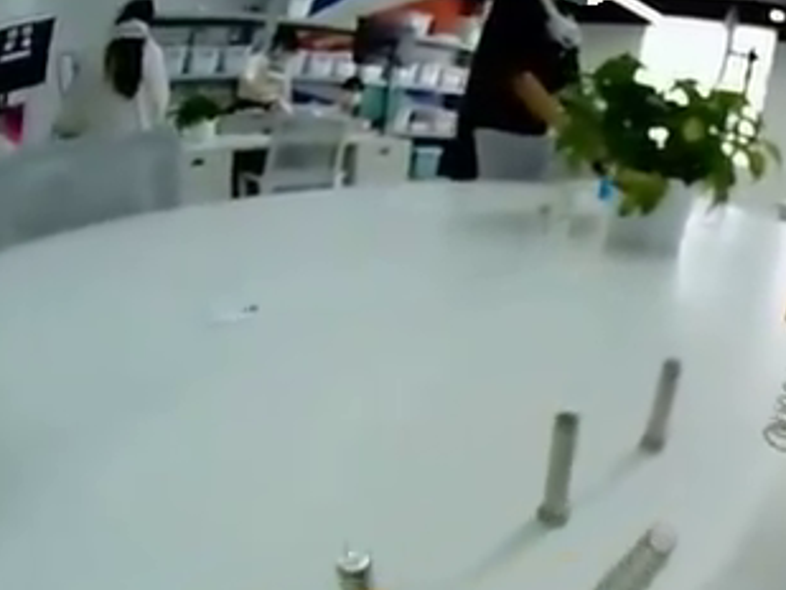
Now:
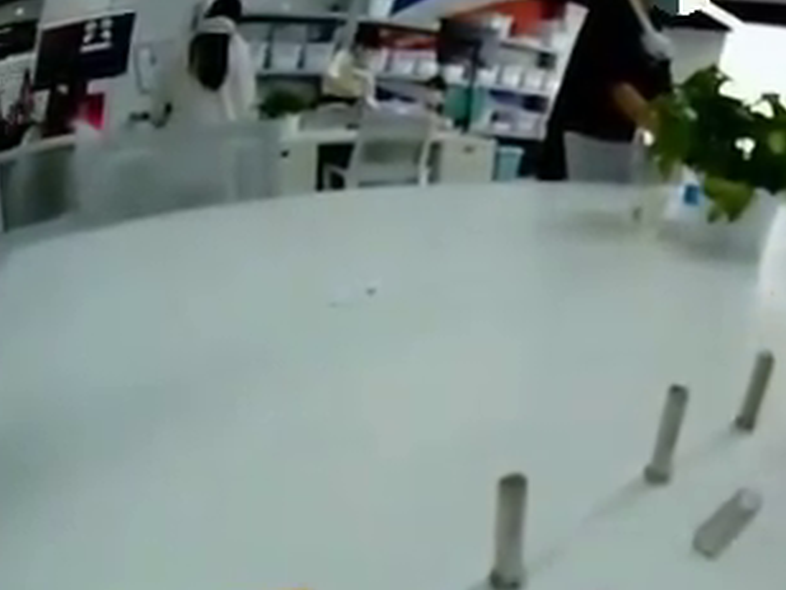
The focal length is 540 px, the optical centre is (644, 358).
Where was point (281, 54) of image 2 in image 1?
[200, 58]
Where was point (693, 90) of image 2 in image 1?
[604, 79]
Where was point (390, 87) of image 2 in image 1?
[307, 90]
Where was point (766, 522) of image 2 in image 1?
[684, 560]
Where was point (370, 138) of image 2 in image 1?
[284, 143]
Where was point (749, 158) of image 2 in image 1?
[662, 148]
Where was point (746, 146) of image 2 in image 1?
[660, 135]
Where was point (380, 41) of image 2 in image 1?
[298, 43]
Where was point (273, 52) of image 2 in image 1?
[192, 56]
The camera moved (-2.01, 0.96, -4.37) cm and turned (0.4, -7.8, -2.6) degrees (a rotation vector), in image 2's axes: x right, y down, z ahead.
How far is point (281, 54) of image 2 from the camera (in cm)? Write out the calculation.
Match in image 1: (200, 58)
Lens distortion: too large to triangulate
Estimated depth ≈ 319.4 cm
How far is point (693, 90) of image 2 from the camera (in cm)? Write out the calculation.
Match in image 1: (604, 79)
Lens distortion: too large to triangulate
Estimated depth ≈ 89.2 cm
